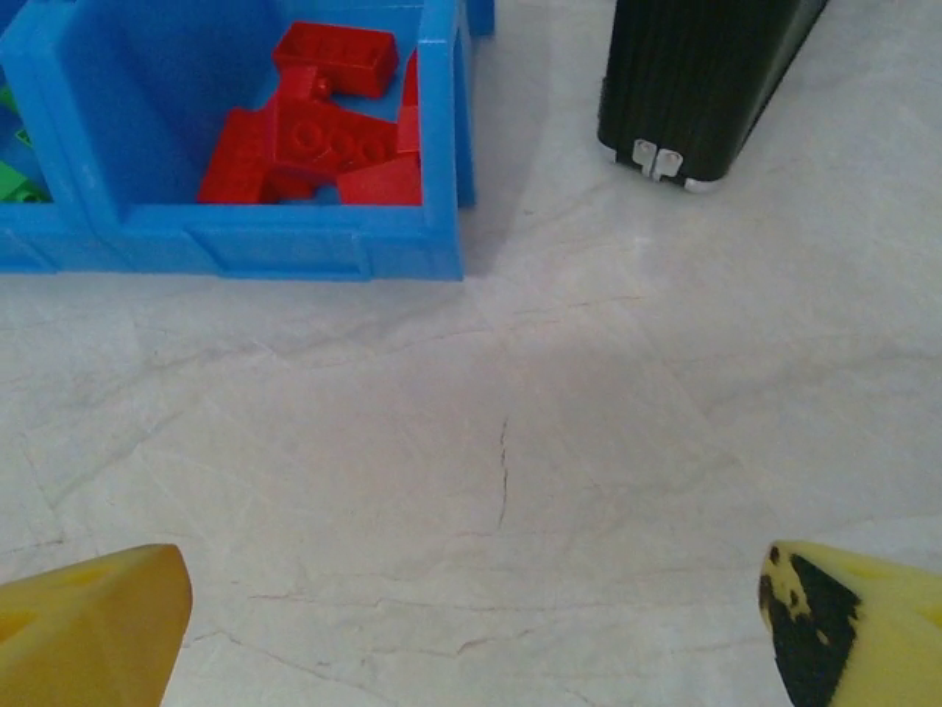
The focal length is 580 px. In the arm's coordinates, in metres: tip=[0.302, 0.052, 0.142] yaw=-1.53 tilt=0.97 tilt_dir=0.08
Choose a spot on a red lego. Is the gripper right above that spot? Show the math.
Red lego: pixel (355, 58)
Spot straight below the gripper: (496, 629)
Offset right in the picture ≈ -0.068 m
Offset up in the picture ≈ 0.284 m
Picture right, in the arm's axes = (cos(yaw), sin(yaw)) = (cos(-1.53), sin(-1.53)) = (0.041, -0.999)
Picture up, in the arm's axes = (-sin(yaw), cos(yaw)) = (0.999, 0.041)
Move = offset right × picture right + offset up × picture up = -0.068 × (0.041, -0.999) + 0.284 × (0.999, 0.041) = (0.281, 0.080) m
Target = tip + move = (0.302, 0.052) + (0.281, 0.080) = (0.583, 0.132) m
Distance to move = √(0.281² + 0.080²) = 0.292 m
Lined up (within 0.02 m)? 0.292 ≥ 0.02, so no
